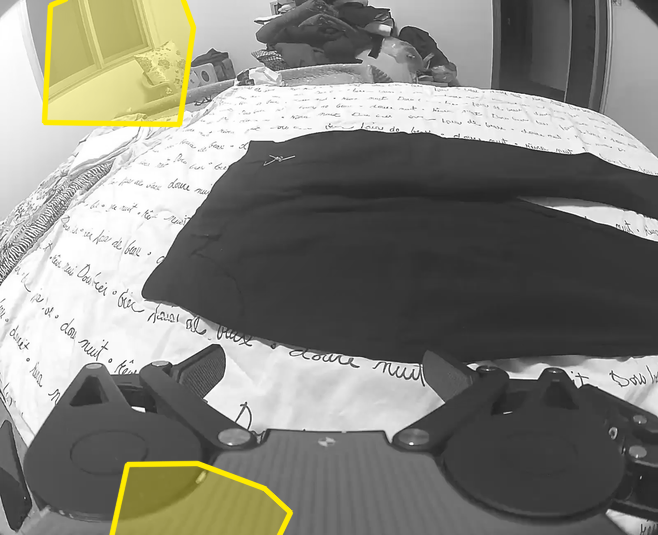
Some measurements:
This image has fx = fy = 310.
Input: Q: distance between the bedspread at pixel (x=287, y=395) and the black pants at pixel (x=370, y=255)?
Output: 140mm
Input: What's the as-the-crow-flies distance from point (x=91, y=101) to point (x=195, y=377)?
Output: The distance is about 2594mm.
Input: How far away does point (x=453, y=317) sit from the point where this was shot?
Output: Approximately 214mm.
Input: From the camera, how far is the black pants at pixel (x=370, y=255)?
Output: The depth is 269mm.
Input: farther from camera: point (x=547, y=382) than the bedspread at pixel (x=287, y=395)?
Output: no
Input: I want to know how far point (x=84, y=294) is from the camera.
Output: Close to 287mm.
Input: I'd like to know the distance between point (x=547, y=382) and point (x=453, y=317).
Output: Around 137mm, point to point.
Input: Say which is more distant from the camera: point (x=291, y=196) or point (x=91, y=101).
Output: Point (x=91, y=101), by depth.
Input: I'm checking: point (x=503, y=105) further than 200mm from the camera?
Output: yes
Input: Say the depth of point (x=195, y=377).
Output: Estimated at 107mm.
